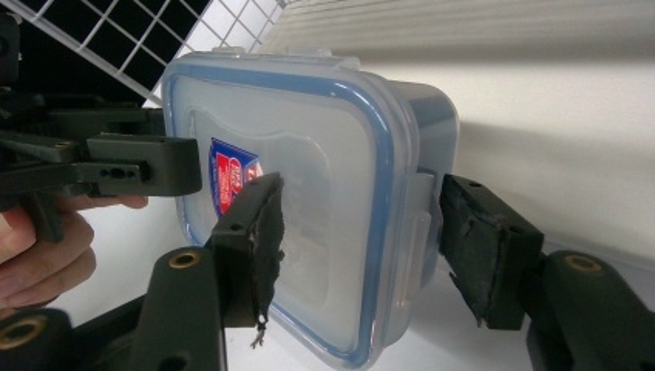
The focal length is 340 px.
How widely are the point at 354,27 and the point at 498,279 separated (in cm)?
23.3

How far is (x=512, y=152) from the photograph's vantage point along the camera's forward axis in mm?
151

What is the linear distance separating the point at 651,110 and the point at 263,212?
5.99 inches

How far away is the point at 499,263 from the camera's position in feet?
0.234

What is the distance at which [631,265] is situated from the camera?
12.1 cm

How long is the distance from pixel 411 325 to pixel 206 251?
0.119 m

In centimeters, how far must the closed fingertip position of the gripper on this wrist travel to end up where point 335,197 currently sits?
2.8

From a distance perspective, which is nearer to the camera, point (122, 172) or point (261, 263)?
point (261, 263)

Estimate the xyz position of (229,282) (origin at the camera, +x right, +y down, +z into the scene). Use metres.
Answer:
(-0.020, 0.020, 0.070)

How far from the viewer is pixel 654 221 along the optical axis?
4.51 inches

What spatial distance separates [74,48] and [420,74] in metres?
0.233

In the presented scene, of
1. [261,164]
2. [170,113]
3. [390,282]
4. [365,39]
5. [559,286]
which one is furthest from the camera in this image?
[365,39]

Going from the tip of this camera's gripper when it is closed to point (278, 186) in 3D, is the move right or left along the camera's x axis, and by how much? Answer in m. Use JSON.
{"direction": "left", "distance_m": 0.023}

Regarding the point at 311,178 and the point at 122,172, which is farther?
the point at 122,172

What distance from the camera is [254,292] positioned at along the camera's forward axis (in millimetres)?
70

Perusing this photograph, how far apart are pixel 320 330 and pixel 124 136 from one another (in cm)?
10.4

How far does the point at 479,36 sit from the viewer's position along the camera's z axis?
189mm

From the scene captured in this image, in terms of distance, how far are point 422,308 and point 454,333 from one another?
0.056ft

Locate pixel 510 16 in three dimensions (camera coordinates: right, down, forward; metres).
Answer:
(0.101, -0.093, 0.183)

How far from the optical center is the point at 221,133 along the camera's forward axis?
0.132m

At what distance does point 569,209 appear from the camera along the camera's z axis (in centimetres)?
13.0

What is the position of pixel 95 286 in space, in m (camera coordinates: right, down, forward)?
(-0.222, 0.097, 0.318)

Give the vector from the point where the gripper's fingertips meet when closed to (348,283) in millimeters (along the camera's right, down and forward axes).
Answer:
(-3, 19, -25)

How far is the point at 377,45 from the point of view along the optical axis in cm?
23.2

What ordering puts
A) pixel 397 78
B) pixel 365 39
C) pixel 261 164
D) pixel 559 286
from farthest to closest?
1. pixel 365 39
2. pixel 397 78
3. pixel 261 164
4. pixel 559 286

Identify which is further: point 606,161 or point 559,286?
point 606,161

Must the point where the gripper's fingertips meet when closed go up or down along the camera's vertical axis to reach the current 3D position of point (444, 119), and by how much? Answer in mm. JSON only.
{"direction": "up", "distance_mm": 25}
